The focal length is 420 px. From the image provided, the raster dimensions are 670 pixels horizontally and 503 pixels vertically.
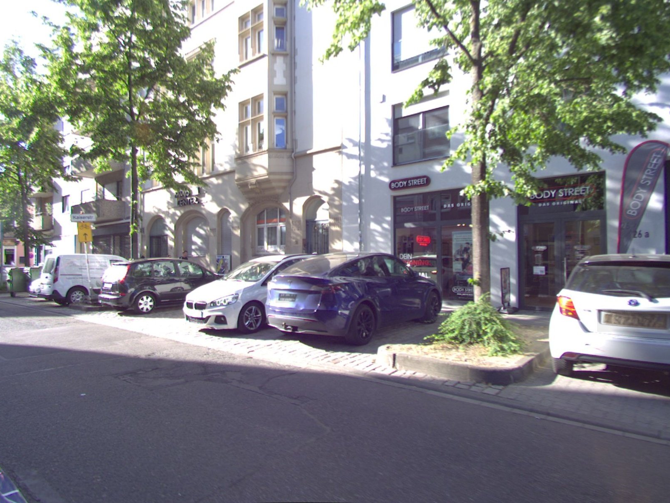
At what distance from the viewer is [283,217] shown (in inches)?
693

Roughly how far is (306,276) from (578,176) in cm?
769

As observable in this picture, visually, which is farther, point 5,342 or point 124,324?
point 124,324

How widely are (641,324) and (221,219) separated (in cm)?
1716

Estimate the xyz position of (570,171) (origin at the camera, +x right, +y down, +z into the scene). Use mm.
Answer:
(5727, -1903, 10611)

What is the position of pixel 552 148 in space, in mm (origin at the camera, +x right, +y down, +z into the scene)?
(3888, -1796, 7789)

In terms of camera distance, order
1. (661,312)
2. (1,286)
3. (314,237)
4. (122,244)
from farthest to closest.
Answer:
(122,244), (1,286), (314,237), (661,312)

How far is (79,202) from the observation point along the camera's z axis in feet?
96.5

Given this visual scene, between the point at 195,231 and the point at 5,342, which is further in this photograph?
the point at 195,231

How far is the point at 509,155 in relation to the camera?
7.36 metres

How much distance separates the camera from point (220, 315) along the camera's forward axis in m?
8.06

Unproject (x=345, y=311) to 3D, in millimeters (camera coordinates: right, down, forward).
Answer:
(161, 950, 6836)

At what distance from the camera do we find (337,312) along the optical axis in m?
6.77

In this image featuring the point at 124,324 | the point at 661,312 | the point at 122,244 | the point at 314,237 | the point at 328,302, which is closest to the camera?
the point at 661,312

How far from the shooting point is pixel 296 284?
706cm

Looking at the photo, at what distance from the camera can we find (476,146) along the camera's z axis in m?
6.71

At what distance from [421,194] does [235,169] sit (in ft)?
26.7

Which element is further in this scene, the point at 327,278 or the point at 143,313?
the point at 143,313

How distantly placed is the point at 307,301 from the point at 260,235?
1205 centimetres

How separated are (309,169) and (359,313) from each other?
31.5 ft

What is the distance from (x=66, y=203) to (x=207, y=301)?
30.4 meters

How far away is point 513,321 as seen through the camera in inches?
257

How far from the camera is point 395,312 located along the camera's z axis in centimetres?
817
